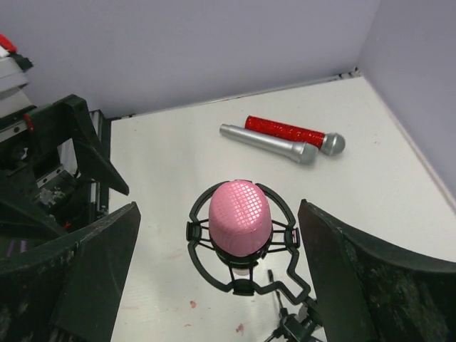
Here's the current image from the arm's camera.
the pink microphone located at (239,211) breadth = 3.9 centimeters.
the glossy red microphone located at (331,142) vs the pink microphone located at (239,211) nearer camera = The pink microphone.
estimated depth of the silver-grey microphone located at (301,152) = 60.5 centimeters.
